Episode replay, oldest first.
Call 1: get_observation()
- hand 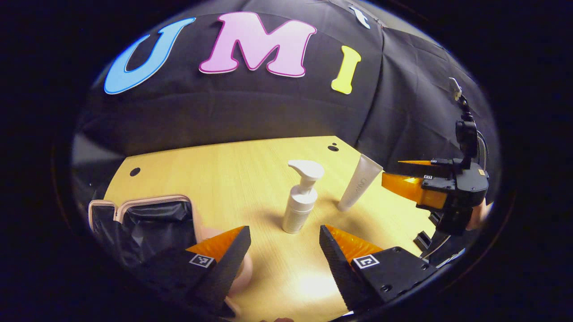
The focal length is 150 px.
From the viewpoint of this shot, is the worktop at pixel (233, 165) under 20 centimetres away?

No

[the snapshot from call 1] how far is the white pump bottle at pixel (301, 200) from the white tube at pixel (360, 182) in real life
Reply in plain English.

The distance from the white tube at pixel (360, 182) to the white pump bottle at pixel (301, 200) is 15.9 centimetres.

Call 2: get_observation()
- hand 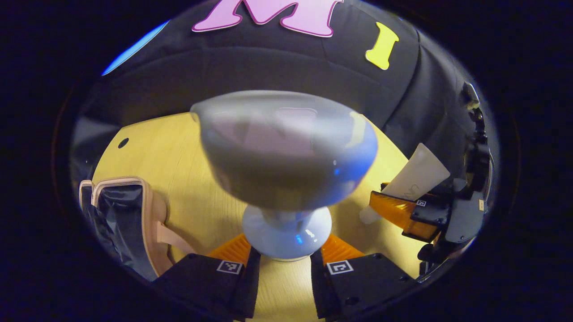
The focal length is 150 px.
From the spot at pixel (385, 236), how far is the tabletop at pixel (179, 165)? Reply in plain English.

Measured point to point, the spot at pixel (385, 236) and the tabletop at pixel (179, 165) are 49.8 centimetres apart.

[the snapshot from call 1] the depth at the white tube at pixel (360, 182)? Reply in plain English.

The distance from the camera to the white tube at pixel (360, 182) is 29.9 centimetres.

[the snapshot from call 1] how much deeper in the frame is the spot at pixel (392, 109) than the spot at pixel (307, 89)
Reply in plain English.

Along the optical axis, the spot at pixel (392, 109) is offset behind the spot at pixel (307, 89) by 14.6 centimetres.

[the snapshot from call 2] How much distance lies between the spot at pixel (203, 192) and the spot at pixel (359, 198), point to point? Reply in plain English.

The distance separating the spot at pixel (203, 192) and the spot at pixel (359, 198) is roughly 32.6 centimetres.

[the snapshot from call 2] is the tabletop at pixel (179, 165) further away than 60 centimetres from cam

No

